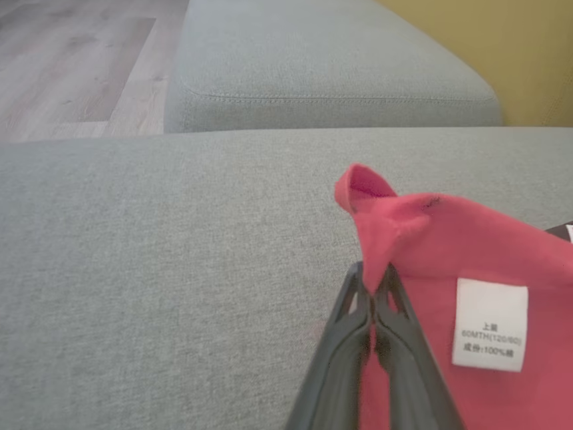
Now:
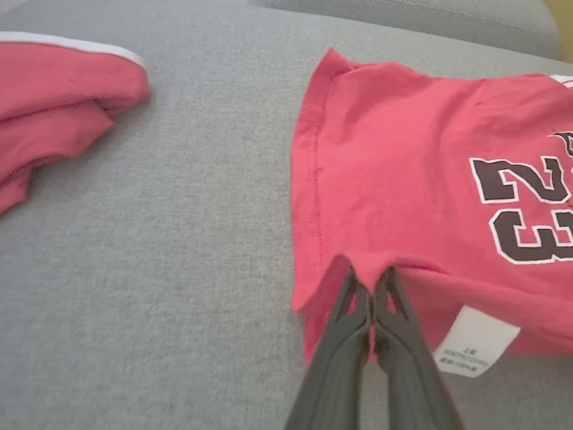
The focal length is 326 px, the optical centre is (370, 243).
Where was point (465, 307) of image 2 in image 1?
moved
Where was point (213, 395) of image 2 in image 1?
out of view
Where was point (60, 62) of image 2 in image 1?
out of view
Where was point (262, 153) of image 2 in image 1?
[105, 397]
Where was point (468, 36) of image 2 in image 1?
[407, 117]
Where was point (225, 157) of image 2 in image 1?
[37, 424]
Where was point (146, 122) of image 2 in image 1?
out of view
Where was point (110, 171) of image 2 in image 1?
out of view
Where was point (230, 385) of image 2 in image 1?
out of view
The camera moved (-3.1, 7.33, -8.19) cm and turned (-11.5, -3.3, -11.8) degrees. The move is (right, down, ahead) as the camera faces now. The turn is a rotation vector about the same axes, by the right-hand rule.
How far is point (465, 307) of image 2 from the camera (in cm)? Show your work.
Same point in image 1: it moved, so can't triangulate
Depth ≈ 12.1 cm
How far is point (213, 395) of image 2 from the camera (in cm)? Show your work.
Same point in image 1: out of view, so can't triangulate
Depth ≈ 15.0 cm
